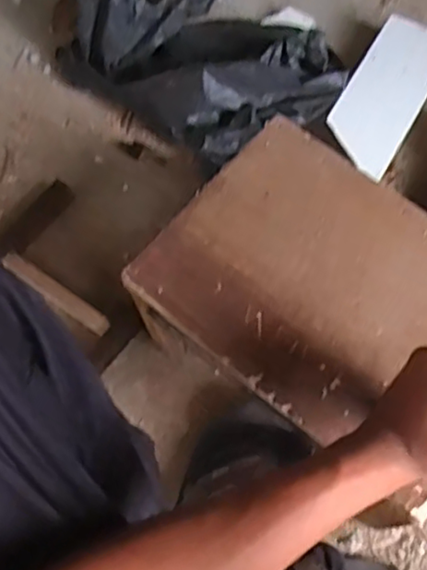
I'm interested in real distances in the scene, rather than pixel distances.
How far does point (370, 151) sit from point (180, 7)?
30.7 centimetres

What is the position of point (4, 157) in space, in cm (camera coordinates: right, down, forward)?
(-28.4, -17.4, 90.1)

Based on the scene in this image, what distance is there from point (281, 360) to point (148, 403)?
0.248 m

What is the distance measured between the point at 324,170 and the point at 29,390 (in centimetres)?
35.3

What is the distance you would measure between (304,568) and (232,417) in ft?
0.545

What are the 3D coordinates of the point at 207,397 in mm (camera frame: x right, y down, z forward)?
(-7, 128, 750)

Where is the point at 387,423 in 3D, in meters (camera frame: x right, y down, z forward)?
(0.117, 0.093, 0.435)

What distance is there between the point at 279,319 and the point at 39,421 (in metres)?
0.248

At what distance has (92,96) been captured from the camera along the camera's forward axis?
92.5 cm

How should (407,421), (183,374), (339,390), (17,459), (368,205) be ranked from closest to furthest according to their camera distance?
1. (17,459)
2. (407,421)
3. (339,390)
4. (368,205)
5. (183,374)

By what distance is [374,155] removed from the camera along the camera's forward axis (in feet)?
2.735

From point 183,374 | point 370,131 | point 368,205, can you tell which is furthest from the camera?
point 370,131

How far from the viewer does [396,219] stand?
58.9 cm

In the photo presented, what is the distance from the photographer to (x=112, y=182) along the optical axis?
0.870 m

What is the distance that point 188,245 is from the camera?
58.7 cm

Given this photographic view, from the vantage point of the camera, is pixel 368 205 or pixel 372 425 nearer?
pixel 372 425

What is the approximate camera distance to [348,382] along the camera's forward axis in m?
0.537

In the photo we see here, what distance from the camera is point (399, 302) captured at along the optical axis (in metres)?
0.561

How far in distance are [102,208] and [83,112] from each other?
16.5 centimetres

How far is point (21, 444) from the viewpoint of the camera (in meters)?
0.359

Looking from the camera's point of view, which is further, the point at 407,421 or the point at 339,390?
the point at 339,390

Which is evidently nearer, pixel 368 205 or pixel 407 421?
pixel 407 421

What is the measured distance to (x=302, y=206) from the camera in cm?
59.4
